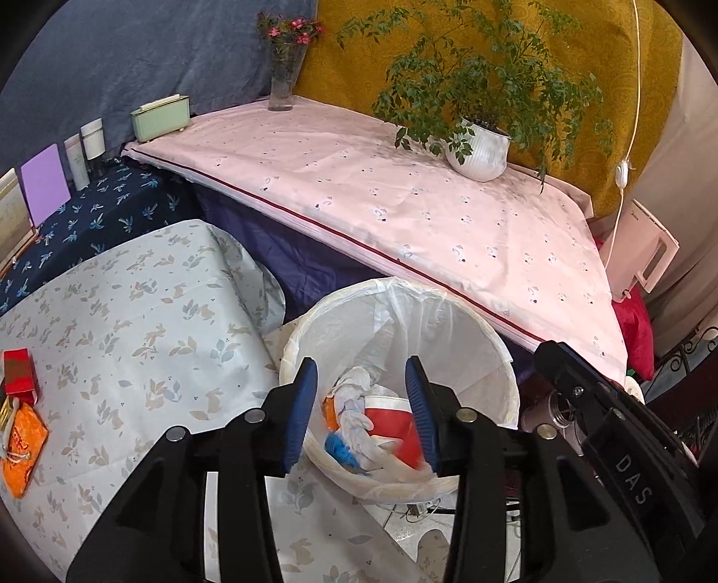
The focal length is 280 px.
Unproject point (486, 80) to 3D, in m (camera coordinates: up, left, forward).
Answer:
(0.436, -0.261, 0.402)

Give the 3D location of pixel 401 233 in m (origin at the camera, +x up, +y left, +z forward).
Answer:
(0.079, -0.056, 0.371)

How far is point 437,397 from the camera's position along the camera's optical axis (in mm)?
89

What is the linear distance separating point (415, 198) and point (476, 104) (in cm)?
36.1

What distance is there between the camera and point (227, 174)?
42.4cm

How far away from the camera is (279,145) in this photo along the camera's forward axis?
0.568 m

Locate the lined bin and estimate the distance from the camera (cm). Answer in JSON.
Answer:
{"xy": [489, 359], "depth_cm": 30.2}

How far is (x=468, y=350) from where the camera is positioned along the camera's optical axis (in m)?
0.335

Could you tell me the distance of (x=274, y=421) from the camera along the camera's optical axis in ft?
0.257

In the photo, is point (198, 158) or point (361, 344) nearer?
point (361, 344)

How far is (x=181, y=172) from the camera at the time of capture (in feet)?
1.541

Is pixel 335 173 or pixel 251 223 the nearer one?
pixel 335 173

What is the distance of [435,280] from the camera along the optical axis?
339 millimetres

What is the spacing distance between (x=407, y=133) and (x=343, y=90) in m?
0.583

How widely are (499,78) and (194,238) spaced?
2.156 feet

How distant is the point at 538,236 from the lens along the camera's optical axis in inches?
18.51

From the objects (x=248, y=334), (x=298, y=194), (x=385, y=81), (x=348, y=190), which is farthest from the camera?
(x=385, y=81)

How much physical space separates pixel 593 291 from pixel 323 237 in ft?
1.634
